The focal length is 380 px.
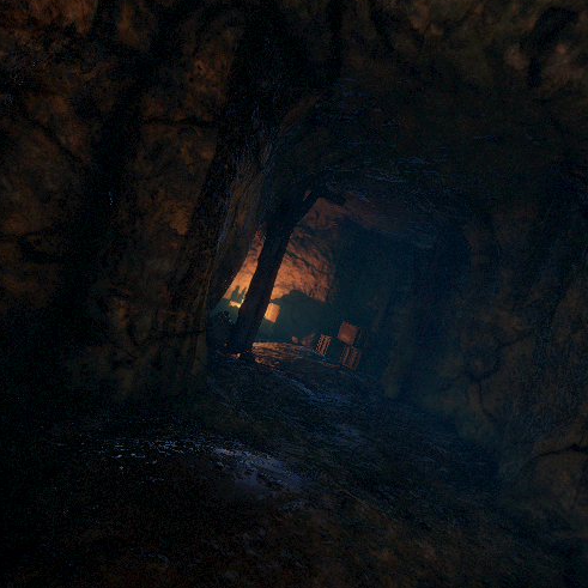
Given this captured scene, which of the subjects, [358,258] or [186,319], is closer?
[186,319]

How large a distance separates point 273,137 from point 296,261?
8.17 metres

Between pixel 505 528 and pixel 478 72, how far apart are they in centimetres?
494

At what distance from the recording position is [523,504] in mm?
4769

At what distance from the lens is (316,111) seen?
6.09m

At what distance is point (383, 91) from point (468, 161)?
6.83ft

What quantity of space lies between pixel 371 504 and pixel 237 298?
10683 millimetres

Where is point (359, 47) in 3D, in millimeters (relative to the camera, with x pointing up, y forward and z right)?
(2718, 4259, 709)

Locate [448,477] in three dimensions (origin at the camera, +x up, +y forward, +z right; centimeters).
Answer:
(-253, 552, 210)

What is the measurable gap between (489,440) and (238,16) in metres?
7.70

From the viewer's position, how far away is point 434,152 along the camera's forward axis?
242 inches

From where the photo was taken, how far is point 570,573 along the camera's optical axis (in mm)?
4002

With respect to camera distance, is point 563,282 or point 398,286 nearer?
point 563,282

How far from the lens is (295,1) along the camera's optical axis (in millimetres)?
3910

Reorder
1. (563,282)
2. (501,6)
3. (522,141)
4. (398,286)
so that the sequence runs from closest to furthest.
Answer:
(501,6)
(522,141)
(563,282)
(398,286)

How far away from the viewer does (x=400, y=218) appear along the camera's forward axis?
10357mm

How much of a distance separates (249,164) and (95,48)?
213 cm

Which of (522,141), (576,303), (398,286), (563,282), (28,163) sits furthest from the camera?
(398,286)

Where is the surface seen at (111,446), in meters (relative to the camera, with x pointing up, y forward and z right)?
(-1.19, 2.90, -1.43)

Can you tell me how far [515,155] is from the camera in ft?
18.4

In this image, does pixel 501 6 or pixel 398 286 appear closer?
pixel 501 6

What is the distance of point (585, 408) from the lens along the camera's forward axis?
191 inches

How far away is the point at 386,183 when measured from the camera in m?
8.43
